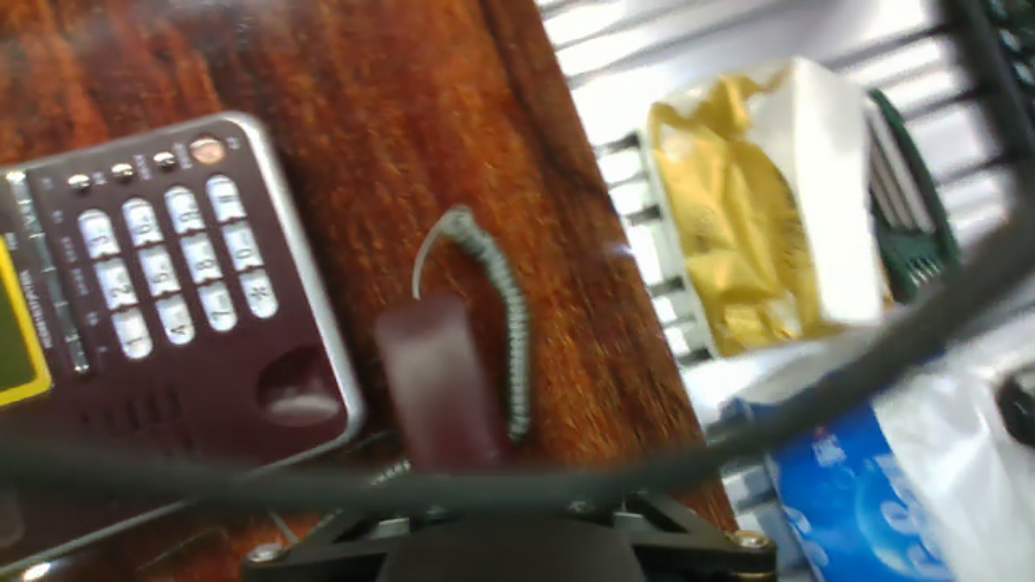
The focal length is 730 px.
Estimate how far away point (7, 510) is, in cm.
30.0
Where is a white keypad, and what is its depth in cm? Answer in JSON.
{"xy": [94, 223], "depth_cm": 32.1}
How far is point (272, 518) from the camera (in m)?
0.355
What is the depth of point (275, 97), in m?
0.373
